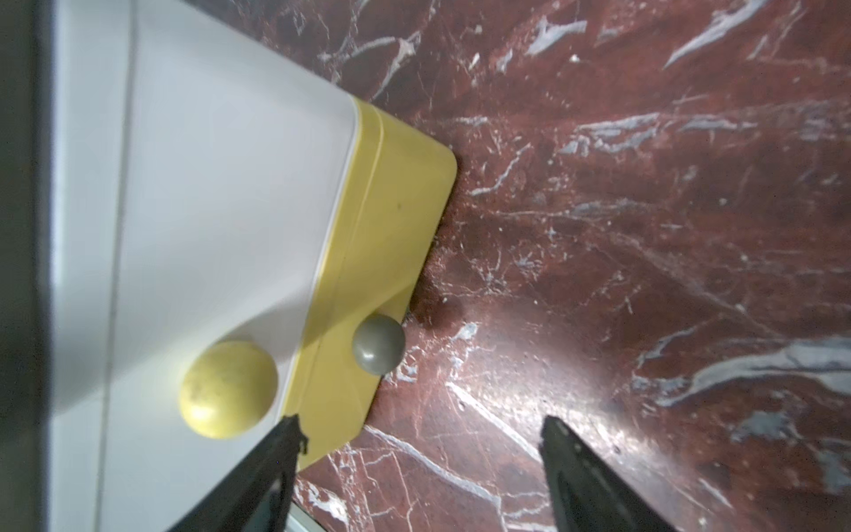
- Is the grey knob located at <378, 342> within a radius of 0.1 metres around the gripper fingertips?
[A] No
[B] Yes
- B
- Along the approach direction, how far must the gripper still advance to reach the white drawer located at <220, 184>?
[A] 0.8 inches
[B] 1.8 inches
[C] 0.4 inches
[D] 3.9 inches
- A
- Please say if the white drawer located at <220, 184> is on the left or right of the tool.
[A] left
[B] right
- A
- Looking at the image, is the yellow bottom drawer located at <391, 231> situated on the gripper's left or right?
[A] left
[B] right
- A
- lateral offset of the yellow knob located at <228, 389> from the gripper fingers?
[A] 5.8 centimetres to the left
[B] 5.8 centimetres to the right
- A
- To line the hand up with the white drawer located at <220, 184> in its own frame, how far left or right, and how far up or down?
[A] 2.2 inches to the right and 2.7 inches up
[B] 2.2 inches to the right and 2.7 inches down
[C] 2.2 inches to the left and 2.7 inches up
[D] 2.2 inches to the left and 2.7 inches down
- C
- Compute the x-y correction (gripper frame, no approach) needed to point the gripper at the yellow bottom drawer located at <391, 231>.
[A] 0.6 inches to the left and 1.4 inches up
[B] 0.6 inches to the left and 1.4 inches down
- A
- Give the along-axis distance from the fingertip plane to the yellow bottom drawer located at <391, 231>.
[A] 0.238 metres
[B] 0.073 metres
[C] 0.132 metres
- B
